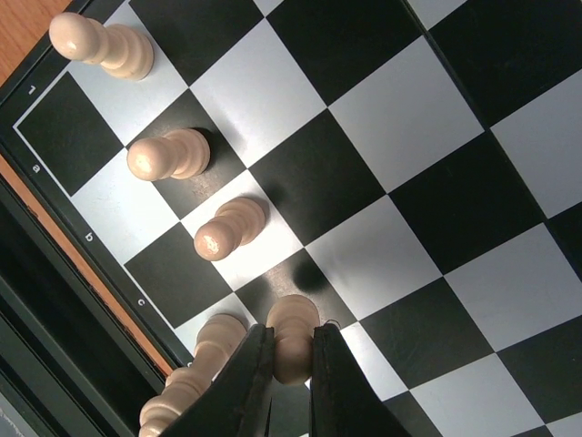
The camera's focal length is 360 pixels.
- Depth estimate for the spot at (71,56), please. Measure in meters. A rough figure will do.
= 0.09
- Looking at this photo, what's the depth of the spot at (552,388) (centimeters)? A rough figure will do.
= 11
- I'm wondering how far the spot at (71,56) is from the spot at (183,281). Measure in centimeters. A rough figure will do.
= 8
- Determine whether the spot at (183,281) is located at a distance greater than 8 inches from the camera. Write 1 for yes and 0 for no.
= 0
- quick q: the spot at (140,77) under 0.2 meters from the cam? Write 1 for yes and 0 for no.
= 1
